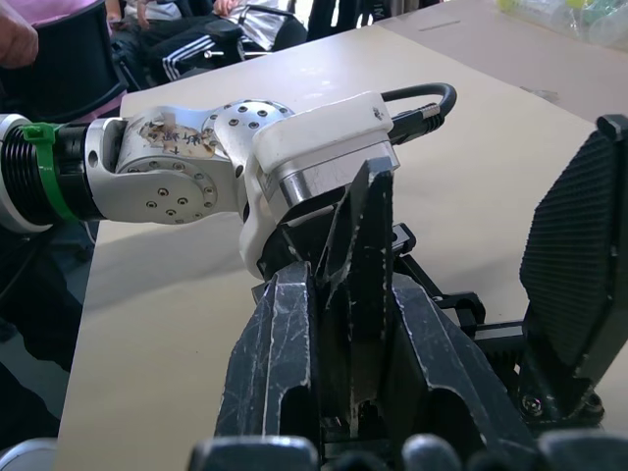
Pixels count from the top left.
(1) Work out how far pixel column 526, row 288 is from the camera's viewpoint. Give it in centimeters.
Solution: about 9.7 cm
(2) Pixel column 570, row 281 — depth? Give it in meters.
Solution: about 0.077 m
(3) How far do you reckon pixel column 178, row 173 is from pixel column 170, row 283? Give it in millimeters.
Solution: about 82 mm
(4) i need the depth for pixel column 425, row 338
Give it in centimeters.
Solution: about 6.5 cm
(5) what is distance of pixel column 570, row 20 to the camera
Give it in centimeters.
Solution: about 41.1 cm
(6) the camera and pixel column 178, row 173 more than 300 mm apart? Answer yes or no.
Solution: no
